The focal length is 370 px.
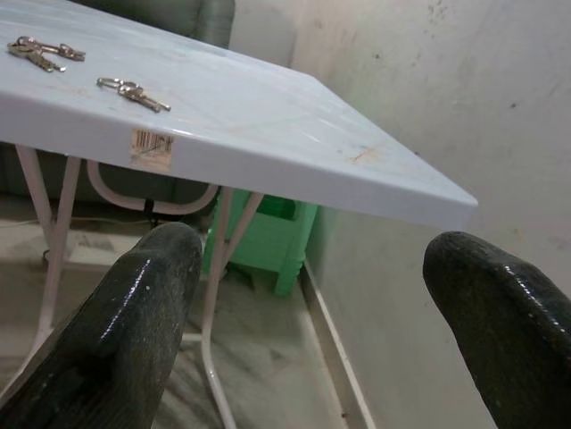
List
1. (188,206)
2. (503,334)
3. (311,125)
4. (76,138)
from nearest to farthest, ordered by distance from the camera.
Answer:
(503,334), (76,138), (311,125), (188,206)

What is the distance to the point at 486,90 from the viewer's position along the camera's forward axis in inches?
28.02

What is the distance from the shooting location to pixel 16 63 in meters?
0.316

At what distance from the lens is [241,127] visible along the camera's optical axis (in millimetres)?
366

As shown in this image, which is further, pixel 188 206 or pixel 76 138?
pixel 188 206

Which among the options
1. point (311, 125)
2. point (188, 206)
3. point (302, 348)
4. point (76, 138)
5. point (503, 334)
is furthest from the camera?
point (302, 348)

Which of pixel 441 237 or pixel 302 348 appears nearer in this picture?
pixel 441 237

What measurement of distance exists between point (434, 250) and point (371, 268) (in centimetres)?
89.6

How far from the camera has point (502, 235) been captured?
2.080ft

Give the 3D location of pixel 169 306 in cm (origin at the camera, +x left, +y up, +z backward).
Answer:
(2.6, -1.9, -7.7)

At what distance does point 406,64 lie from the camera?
96.1 centimetres

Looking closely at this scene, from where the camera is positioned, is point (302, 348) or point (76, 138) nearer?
point (76, 138)

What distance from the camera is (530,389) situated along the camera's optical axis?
2.55 inches

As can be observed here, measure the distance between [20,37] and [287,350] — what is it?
0.949m

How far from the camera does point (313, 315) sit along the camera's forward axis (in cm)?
119.7

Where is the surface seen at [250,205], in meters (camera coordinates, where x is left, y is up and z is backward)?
(0.084, 0.022, -0.742)

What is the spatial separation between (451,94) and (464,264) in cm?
83.1

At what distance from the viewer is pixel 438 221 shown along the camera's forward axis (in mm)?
429

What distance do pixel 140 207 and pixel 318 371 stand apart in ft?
2.188

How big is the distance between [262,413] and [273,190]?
727mm

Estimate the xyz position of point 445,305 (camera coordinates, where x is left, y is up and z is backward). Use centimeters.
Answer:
(-3.9, -2.3, -9.3)

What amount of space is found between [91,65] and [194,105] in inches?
4.73

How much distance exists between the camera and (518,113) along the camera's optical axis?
0.638 m
